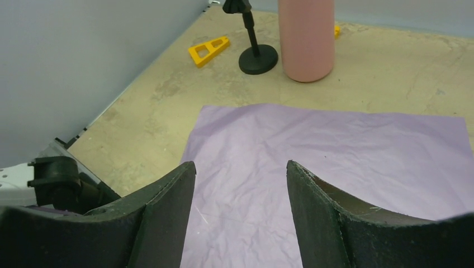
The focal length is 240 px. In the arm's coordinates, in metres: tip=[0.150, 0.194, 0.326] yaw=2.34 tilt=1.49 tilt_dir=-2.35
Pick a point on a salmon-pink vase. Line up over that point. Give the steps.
Salmon-pink vase: pixel (305, 15)
Where the gripper would land: below the image
Error right in the image ≈ 0.098 m
Error up in the image ≈ 0.386 m
Image right, in the arm's axes = (cos(yaw), sin(yaw)) = (cos(2.34), sin(2.34)) = (-0.696, 0.718)
Image up, in the arm's axes = (-sin(yaw), cos(yaw)) = (-0.718, -0.696)
Move = error right × image right + error up × image up = 0.098 × (-0.696, 0.718) + 0.386 × (-0.718, -0.696) = (-0.345, -0.198) m
New position = tip + move = (0.150, 0.194) + (-0.345, -0.198) = (-0.195, -0.004) m
Length of the move = √((-0.345)² + (-0.198)²) = 0.398 m
Lined up already (within 0.02 m)? 0.398 ≥ 0.02, so no
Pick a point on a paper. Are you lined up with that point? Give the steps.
Paper: pixel (396, 157)
Where the gripper would land: below the image
Error right in the image ≈ 0.214 m
Error up in the image ≈ 0.170 m
Image right, in the arm's axes = (cos(yaw), sin(yaw)) = (cos(2.34), sin(2.34)) = (-0.696, 0.718)
Image up, in the arm's axes = (-sin(yaw), cos(yaw)) = (-0.718, -0.696)
Move = error right × image right + error up × image up = 0.214 × (-0.696, 0.718) + 0.170 × (-0.718, -0.696) = (-0.271, 0.035) m
New position = tip + move = (0.150, 0.194) + (-0.271, 0.035) = (-0.121, 0.229) m
Length of the move = √((-0.271)² + 0.035²) = 0.273 m
Lined up (within 0.02 m)? 0.273 ≥ 0.02, so no
